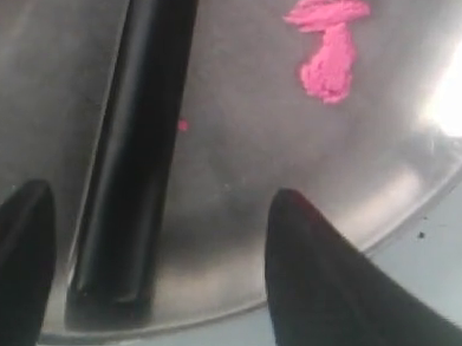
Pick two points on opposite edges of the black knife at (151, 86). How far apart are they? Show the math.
Actual span: about 1.9 cm
Edge pixels: (112, 80), (182, 91)
Span in the image = sqrt((182 - 112)^2 + (91 - 80)^2) = 71 px
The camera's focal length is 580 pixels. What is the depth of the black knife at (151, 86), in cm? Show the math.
Depth = focal length * actual span / span in the image = 580 * 1.9 / 71 = 15.5 cm
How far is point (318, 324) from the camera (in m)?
0.09
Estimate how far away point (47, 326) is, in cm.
15.2
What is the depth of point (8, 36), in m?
0.16
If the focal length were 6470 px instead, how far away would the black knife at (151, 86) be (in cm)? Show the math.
Depth = focal length * actual span / span in the image = 6470 * 1.9 / 71 = 173.1 cm
